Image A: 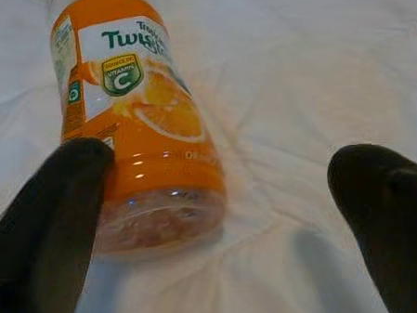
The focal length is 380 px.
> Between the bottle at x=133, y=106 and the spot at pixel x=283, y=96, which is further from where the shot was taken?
The spot at pixel x=283, y=96.
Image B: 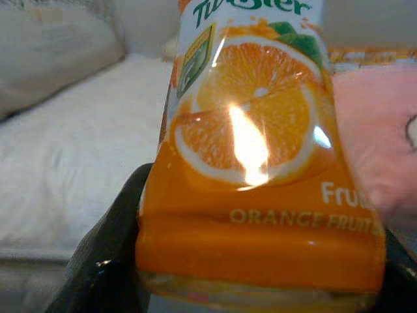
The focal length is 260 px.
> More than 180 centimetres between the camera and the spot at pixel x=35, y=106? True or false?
False.
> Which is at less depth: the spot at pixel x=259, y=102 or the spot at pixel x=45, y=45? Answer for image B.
The spot at pixel x=259, y=102.
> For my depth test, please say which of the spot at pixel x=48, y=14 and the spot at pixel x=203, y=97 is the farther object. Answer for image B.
The spot at pixel x=48, y=14.
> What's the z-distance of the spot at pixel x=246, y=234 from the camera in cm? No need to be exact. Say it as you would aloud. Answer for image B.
Six centimetres.
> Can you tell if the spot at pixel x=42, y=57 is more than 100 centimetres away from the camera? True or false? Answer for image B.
False.
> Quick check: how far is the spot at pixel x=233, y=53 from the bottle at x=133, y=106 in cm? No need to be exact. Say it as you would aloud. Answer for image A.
Ten centimetres.
